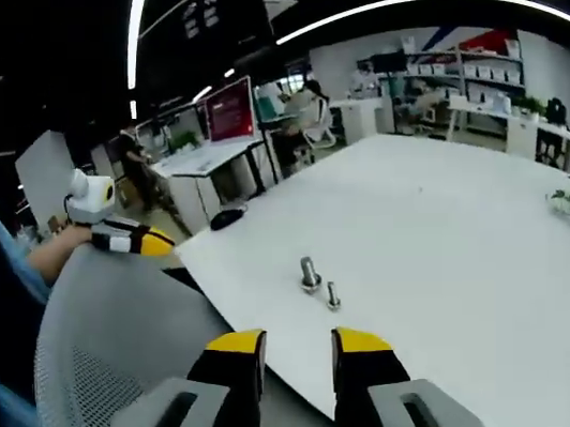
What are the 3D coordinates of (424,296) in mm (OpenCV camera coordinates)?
(222, 129, 293)

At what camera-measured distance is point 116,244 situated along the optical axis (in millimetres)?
259

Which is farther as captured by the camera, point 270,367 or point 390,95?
point 390,95

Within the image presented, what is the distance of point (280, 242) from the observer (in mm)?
531

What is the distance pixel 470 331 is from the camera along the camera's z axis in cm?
20.9

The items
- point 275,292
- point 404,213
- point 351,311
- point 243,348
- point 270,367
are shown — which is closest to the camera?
point 243,348

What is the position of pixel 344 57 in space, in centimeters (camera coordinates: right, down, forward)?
(127.3, -347.3, 400.9)

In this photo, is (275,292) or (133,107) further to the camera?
(133,107)

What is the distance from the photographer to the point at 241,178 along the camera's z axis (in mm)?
2441

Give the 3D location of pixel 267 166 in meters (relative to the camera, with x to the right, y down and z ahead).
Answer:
(-0.205, -0.553, 2.614)

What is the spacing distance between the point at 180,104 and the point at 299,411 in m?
5.33

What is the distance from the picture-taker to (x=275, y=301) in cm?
37.8

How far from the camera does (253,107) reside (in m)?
0.80

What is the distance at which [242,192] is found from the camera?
2515 millimetres

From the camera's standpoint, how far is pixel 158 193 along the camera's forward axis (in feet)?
12.59

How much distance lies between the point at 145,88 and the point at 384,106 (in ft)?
15.15

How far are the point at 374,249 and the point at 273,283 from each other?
0.21 m

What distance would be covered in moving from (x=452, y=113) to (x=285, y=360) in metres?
3.21

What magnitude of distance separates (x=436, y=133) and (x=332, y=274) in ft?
13.86

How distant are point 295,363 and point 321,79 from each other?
5447 millimetres

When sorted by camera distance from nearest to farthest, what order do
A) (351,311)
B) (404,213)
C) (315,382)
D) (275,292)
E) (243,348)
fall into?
(243,348), (315,382), (351,311), (275,292), (404,213)

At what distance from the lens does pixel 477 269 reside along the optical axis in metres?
0.29

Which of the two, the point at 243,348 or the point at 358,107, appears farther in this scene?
the point at 358,107
